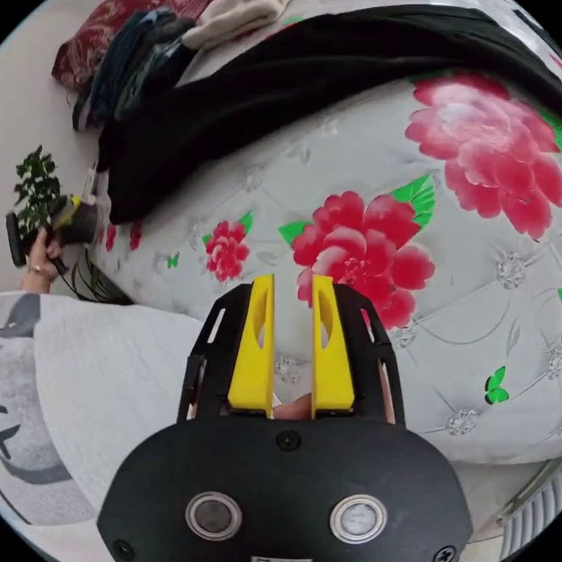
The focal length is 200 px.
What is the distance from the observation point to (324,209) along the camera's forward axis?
201 mm

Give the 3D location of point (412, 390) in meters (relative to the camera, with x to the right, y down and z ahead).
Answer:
(0.122, 0.100, 0.150)

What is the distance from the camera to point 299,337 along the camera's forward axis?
0.212 m

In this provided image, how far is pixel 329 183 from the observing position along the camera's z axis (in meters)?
0.197

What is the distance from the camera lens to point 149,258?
1.266 feet

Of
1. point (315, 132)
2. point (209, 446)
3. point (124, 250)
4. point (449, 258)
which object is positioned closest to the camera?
point (209, 446)

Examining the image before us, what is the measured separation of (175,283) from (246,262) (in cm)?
16.4

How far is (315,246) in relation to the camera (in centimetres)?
20.6

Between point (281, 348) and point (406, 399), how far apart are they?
14.1 centimetres

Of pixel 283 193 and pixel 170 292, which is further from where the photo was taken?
pixel 170 292

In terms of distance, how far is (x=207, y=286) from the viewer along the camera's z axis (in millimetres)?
285

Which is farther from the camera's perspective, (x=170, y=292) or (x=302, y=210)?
(x=170, y=292)

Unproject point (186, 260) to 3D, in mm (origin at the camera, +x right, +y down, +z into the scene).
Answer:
(-156, -33, 314)

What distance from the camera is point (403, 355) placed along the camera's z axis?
159mm

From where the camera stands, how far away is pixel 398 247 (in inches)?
6.48

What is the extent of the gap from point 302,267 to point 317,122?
0.579 ft

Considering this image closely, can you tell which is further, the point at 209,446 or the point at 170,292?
the point at 170,292

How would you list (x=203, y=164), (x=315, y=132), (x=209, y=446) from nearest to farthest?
(x=209, y=446) → (x=315, y=132) → (x=203, y=164)

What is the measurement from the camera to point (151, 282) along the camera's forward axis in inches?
14.77

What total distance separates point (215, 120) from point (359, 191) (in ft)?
0.680

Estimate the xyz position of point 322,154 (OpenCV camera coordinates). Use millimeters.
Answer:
(46, -140, 200)

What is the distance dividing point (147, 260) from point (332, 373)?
45.3 centimetres

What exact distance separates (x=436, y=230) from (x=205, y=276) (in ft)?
0.940
